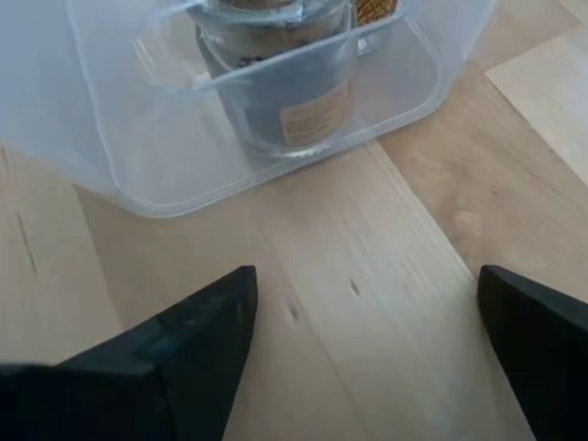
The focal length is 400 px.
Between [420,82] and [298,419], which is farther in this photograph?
[420,82]

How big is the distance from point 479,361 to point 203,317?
72 millimetres

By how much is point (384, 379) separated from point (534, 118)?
0.098 m

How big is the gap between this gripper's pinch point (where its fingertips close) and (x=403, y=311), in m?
0.012

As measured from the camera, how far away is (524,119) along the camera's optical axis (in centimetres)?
12.7

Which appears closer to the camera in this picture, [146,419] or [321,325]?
[146,419]

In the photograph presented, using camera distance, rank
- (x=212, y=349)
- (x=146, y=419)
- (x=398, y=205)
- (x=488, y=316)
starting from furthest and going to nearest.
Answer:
(x=398, y=205), (x=488, y=316), (x=212, y=349), (x=146, y=419)

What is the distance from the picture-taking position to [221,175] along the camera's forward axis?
13.2 cm

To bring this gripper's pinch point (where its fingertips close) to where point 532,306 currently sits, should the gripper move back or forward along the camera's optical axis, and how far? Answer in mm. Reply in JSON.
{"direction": "back", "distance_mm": 28}

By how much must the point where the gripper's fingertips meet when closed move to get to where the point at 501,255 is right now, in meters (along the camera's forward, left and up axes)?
(0.003, -0.039, 0.008)

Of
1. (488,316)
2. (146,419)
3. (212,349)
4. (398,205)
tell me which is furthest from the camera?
(398,205)

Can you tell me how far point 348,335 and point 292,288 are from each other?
0.021 meters

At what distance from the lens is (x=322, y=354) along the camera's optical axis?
0.107 metres

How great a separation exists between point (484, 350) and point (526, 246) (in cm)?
3.3

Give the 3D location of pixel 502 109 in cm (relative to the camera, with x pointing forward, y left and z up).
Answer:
(13.0, -7.1, 3.8)

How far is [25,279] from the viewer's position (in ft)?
0.414

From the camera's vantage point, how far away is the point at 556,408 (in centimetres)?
7.3

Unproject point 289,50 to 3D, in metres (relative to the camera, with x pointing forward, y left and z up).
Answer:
(0.087, 0.001, 0.037)

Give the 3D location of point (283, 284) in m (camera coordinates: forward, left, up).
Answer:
(0.116, 0.003, -0.018)

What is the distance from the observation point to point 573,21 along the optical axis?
141mm

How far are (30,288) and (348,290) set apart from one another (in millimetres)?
94

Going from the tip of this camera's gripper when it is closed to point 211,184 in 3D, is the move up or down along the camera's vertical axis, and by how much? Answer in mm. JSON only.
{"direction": "up", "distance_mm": 30}

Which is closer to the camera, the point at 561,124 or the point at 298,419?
the point at 298,419

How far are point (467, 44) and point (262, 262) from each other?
10.9cm

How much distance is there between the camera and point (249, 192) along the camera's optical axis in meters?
0.129

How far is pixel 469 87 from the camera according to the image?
135 millimetres

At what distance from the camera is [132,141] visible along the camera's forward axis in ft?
0.465
